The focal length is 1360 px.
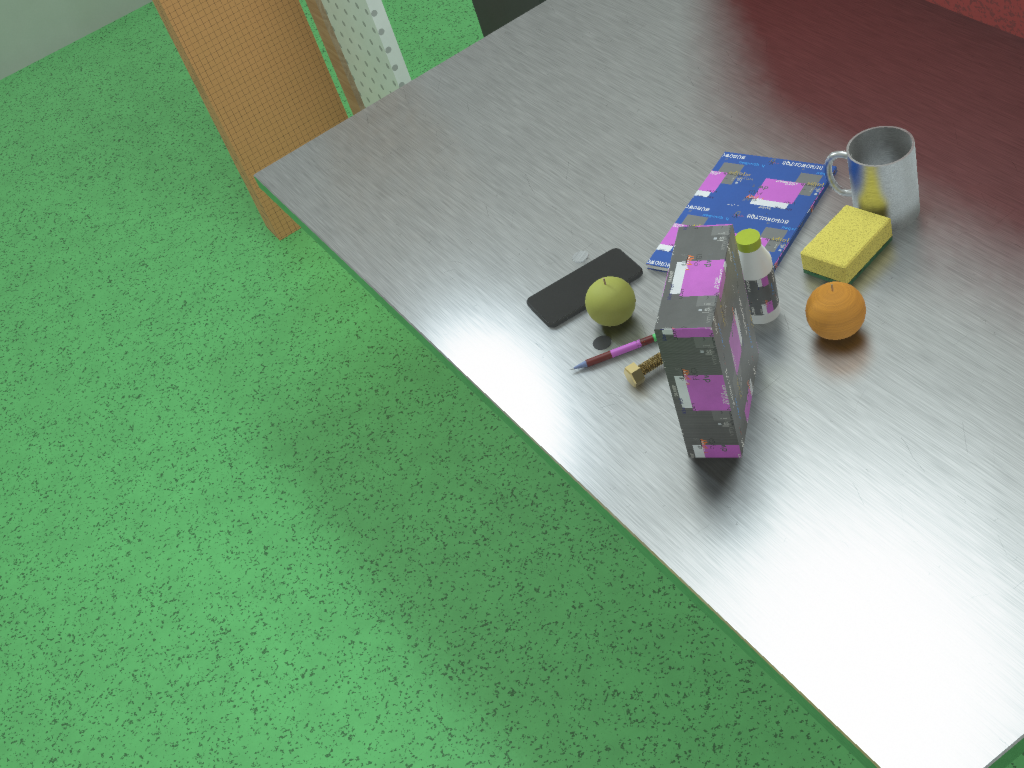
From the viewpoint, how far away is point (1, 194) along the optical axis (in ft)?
12.985

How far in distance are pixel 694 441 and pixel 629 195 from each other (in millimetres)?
530

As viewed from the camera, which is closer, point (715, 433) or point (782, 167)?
point (715, 433)

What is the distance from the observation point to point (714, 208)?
6.201 ft

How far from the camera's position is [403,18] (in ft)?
13.277

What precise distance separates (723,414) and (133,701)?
4.764 feet

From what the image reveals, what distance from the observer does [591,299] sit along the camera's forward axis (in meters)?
1.762

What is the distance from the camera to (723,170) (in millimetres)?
1944

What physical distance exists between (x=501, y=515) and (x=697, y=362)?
1.152m

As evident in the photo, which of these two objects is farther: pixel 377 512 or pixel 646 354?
pixel 377 512

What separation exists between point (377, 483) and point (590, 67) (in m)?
0.950

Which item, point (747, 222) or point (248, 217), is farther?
point (248, 217)

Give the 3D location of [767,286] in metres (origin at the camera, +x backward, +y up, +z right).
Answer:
(-1.681, 0.120, 0.315)

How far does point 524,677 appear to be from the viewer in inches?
90.78

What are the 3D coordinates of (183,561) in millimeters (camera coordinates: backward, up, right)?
(-2716, -353, -654)

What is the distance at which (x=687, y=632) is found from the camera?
228.1cm

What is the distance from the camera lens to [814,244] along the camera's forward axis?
5.721ft
